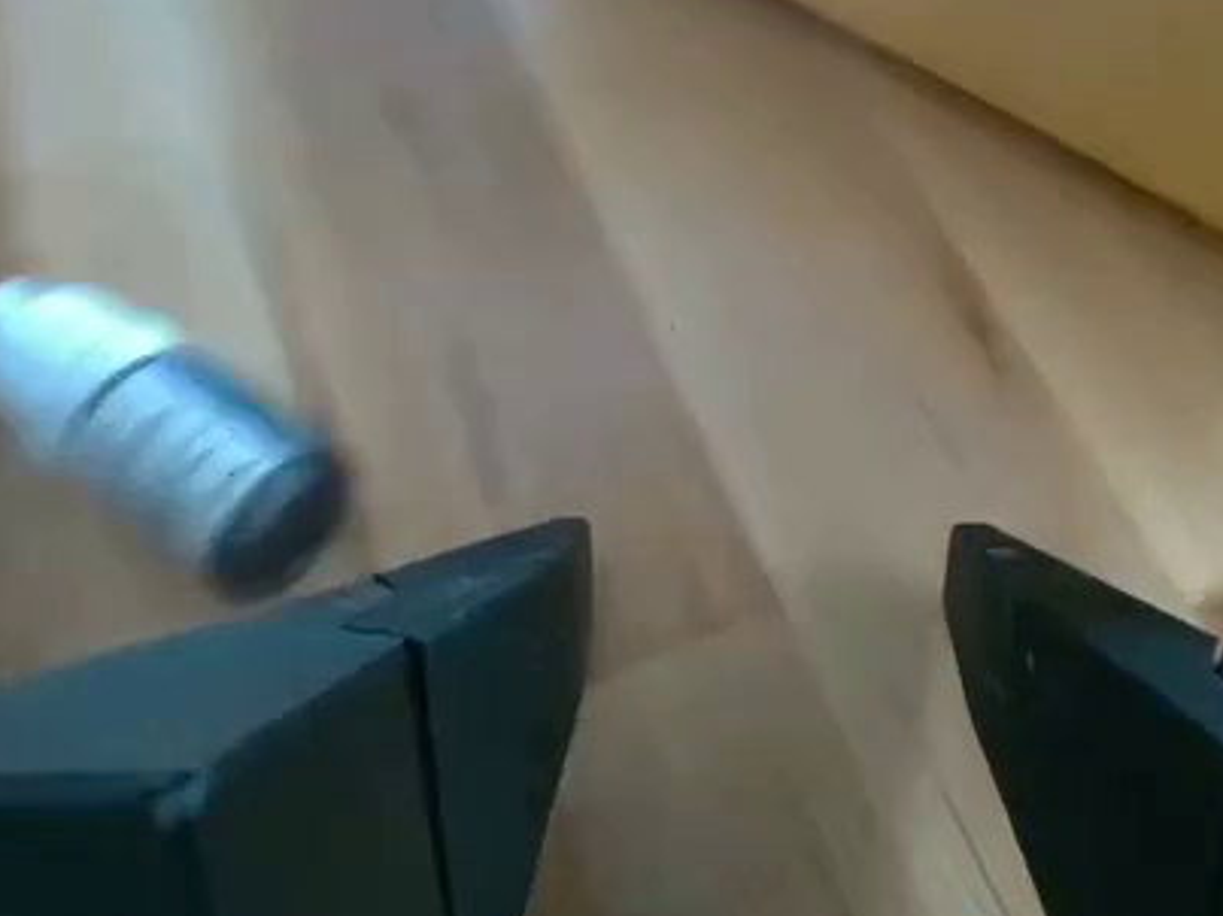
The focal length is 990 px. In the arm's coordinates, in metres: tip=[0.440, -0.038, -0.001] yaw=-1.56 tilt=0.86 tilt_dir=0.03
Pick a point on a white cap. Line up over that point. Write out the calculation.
White cap: pixel (59, 335)
Where the gripper would land: (780, 580)
Offset right in the picture ≈ -0.083 m
Offset up in the picture ≈ 0.023 m
Picture right, in the arm's axes = (cos(yaw), sin(yaw)) = (cos(-1.56), sin(-1.56)) = (0.011, -1.000)
Picture up, in the arm's axes = (-sin(yaw), cos(yaw)) = (1.000, 0.011)
Move = offset right × picture right + offset up × picture up = -0.083 × (0.011, -1.000) + 0.023 × (1.000, 0.011) = (0.022, 0.083) m
Target = tip + move = (0.440, -0.038) + (0.022, 0.083) = (0.462, 0.045) m
Distance to move = √(0.022² + 0.083²) = 0.086 m
Lined up to begin with (within 0.02 m)? 0.086 ≥ 0.02, so no
